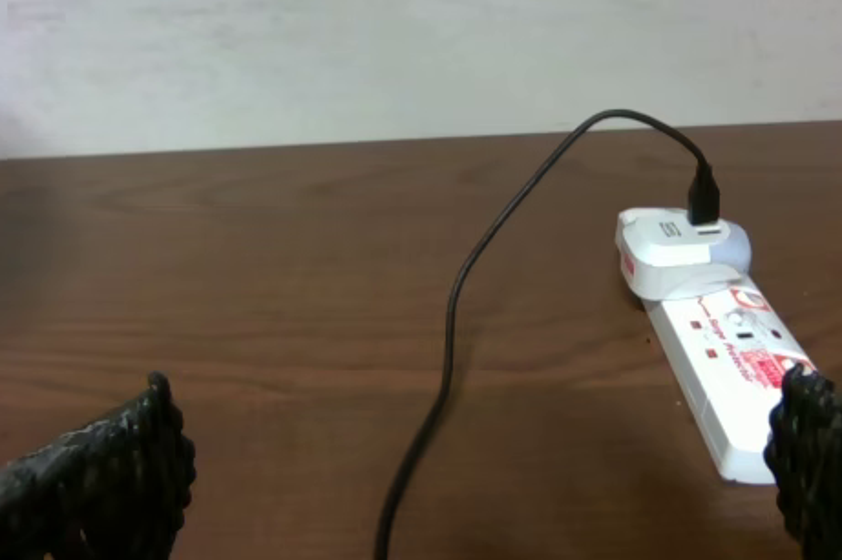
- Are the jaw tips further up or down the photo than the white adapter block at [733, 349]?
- down
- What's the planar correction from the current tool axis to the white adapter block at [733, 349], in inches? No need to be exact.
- 5 inches right, then 4 inches down
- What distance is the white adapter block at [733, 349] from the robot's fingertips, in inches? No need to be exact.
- 10 inches
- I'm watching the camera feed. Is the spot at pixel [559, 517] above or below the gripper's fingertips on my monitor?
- below
